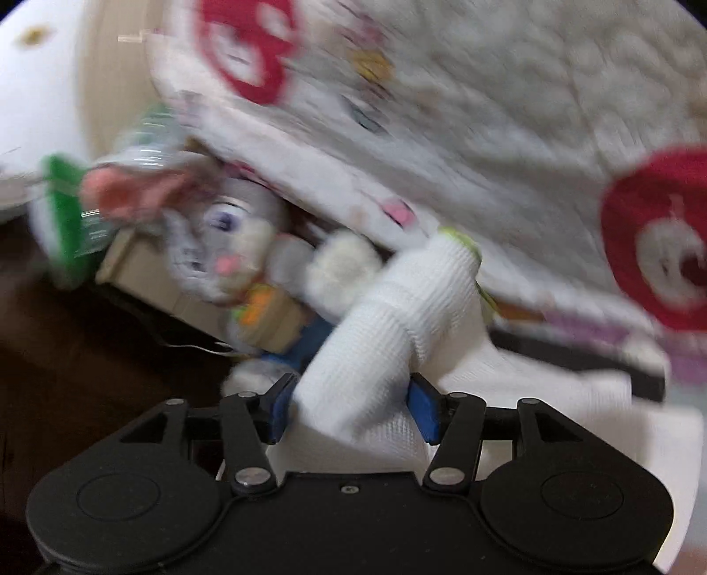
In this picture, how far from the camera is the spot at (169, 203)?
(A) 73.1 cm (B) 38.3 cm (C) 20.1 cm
B
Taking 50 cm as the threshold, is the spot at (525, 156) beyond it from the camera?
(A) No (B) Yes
A
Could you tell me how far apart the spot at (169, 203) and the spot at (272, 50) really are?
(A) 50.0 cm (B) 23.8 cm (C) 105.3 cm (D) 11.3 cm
B
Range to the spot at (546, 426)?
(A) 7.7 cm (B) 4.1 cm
A
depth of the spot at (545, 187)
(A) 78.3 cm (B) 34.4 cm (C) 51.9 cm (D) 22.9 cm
D
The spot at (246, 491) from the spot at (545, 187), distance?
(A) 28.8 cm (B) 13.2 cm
A
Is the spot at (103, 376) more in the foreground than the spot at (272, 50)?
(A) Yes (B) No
B
